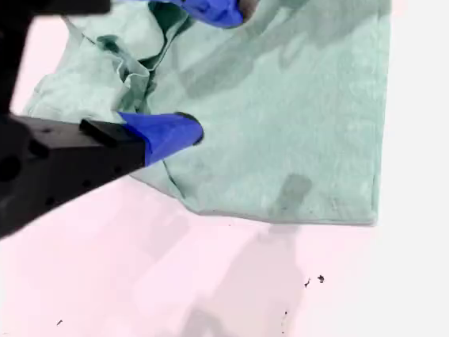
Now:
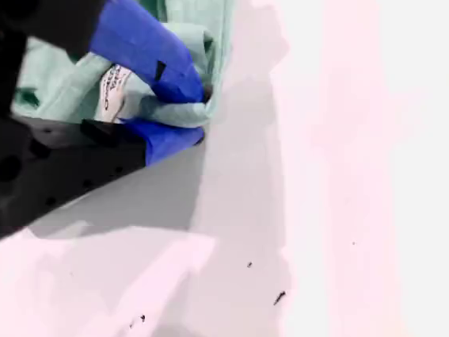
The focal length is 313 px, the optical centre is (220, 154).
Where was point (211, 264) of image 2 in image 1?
[412, 222]
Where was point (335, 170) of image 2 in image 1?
out of view
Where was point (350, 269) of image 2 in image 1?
out of view
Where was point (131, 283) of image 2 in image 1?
[287, 237]
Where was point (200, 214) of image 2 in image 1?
[396, 163]
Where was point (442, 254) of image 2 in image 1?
out of view
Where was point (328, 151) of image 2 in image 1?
out of view
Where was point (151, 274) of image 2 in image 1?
[318, 229]
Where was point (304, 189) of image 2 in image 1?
out of view
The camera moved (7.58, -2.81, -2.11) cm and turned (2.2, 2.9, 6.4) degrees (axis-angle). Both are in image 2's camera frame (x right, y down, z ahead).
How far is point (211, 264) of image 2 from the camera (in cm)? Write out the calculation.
Match in image 1: (412, 222)
Lens distortion: small
Corrected for the turn = (412, 222) rotated by (-2.2, -2.9, -6.4) degrees = (399, 212)
Shift in x = 399 - 211 = 188 px
Pixels from centre = 399 - 220 = 179 px
Depth = (focal length * move right - pixels from centre * move ahead) / shift = (313 * 7.58 - 179 * (-2.11)) / 188 = (2372.54 - (-377.69)) / 188 = 2750.23 / 188 = 14.6 cm
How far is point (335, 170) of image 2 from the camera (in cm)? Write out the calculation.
Match in image 1: out of view, so can't triangulate
Depth by eye ~ 12.5 cm
